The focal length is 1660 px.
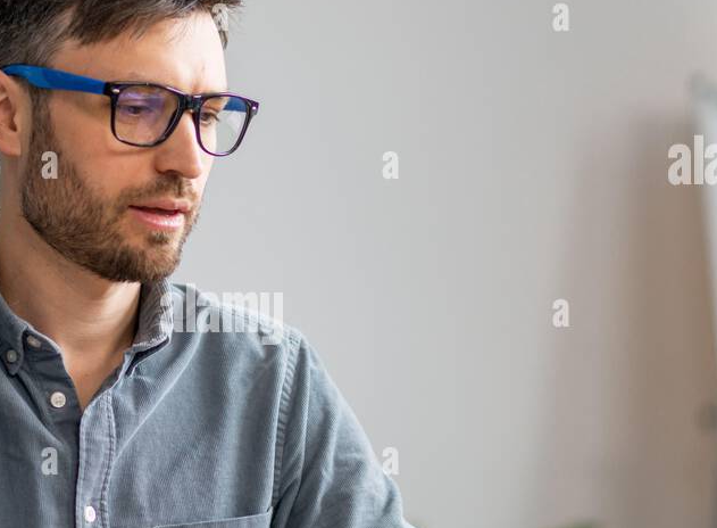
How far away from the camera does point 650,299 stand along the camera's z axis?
4110 mm

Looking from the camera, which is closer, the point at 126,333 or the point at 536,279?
the point at 126,333

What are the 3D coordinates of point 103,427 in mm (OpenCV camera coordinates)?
(-239, 153, 1544)

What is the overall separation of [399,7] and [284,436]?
100 inches

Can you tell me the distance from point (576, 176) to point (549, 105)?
19 cm

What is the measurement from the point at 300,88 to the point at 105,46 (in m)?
2.39

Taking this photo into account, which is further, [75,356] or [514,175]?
[514,175]

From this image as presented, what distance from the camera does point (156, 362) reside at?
1622mm

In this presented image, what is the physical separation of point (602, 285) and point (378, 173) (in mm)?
613

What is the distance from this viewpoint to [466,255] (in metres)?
4.03

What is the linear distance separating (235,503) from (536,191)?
2.58 meters

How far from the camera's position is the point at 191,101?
1.53 meters

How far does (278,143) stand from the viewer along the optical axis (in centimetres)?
393

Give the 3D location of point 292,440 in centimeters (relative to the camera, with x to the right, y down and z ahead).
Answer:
(-6, 17, 162)

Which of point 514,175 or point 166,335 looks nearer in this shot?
point 166,335

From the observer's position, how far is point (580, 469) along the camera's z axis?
13.3 feet

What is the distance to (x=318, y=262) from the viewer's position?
3929mm

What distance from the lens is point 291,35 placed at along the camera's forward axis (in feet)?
13.0

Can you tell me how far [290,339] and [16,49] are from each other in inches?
15.8

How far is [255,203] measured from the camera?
3.90 metres

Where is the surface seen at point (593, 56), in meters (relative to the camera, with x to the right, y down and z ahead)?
(0.57, -0.50, 4.15)
